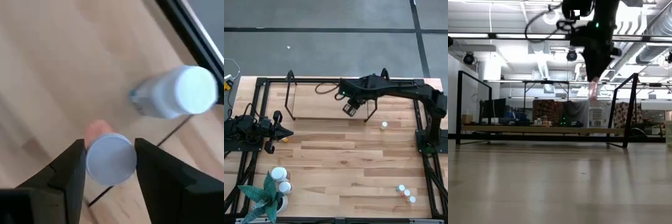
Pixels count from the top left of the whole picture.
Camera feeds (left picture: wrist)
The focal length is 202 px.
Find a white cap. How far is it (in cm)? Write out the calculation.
Pixel: (108, 158)
Edges: (92, 177), (129, 140)
Span in the image = √((129 − 92)² + (177 − 140)²) = 52 px
Real span ≈ 2.5 cm
Depth = focal length × real span / span in the image = 202 × 2.5 / 52 = 9.7 cm
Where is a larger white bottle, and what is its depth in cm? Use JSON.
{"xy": [178, 93], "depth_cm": 15.7}
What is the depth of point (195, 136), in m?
0.297
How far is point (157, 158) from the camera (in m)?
0.078
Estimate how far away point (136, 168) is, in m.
0.098
